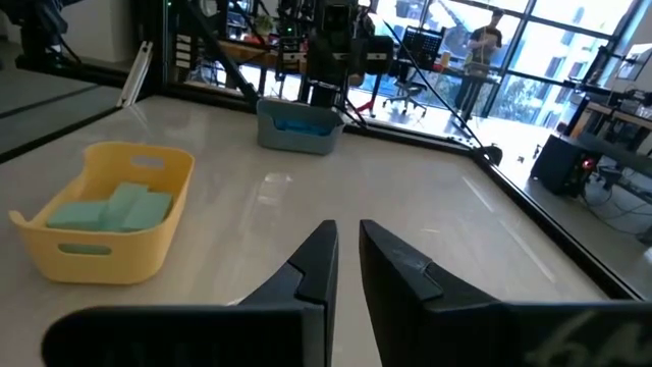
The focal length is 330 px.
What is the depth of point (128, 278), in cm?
25.8
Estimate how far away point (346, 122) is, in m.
0.744
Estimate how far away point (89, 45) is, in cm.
305.5
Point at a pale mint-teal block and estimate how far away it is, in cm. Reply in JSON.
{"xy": [77, 215], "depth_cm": 27.7}
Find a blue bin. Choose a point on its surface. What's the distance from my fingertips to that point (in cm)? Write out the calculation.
Where the fingertips would meet: at (356, 237), depth ≈ 10.9 cm
Blue bin: at (300, 127), depth ≈ 61.1 cm
Ahead = object depth - fingertip depth = 61.1 - 10.9 = 50.2 cm
Right of the fingertips ≈ -5.5 cm
Down from the fingertips ≈ -11.5 cm
Total distance = sqrt(ahead^2 + right^2 + down^2) = sqrt(50.2^2 + (-5.5)^2 + (-11.5)^2) = 51.8 cm
